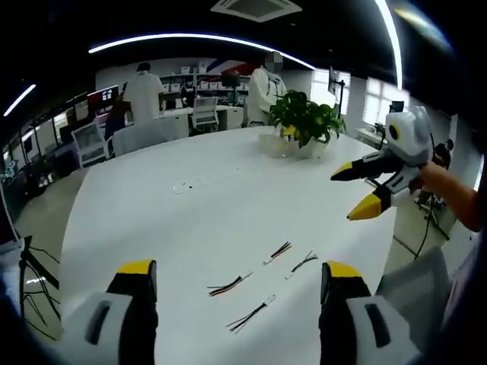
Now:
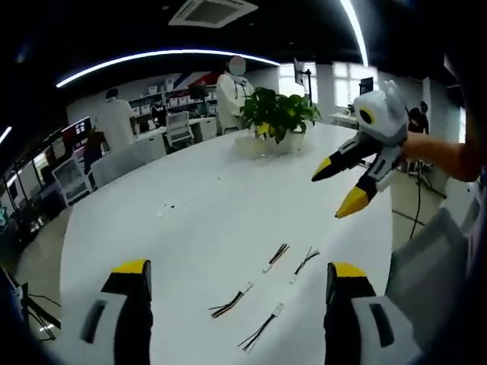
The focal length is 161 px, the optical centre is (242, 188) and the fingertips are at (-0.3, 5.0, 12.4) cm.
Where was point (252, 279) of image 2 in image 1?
[252, 268]
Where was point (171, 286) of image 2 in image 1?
[175, 261]
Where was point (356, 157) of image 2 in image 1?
[376, 171]
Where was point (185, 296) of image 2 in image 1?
[187, 272]
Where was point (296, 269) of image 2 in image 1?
[293, 267]
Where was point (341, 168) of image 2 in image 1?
[360, 175]
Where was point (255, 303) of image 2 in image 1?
[251, 289]
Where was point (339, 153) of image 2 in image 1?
[362, 161]
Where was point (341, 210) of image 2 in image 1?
[353, 212]
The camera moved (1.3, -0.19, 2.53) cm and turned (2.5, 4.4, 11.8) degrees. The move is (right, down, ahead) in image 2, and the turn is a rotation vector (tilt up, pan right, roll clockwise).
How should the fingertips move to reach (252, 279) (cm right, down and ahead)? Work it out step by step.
In image 1: (252, 268)
Lens distortion: too large to triangulate
Estimated depth ≈ 26.0 cm
Right of the camera ≈ 1.8 cm
Down from the camera ≈ 16.7 cm
Offset = (right, down, depth) - fingertips = (1.8, 16.7, 26.0) - (-0.3, 5.0, 12.4) = (2.1, 11.7, 13.6) cm
Between the fingers? no
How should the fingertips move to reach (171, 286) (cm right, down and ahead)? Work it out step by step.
In image 1: (175, 261)
Lens distortion: too large to triangulate
Estimated depth ≈ 25.0 cm
Right of the camera ≈ -13.8 cm
Down from the camera ≈ 19.1 cm
Offset = (right, down, depth) - fingertips = (-13.8, 19.1, 25.0) - (-0.3, 5.0, 12.4) = (-13.5, 14.1, 12.6) cm
Between the fingers? no
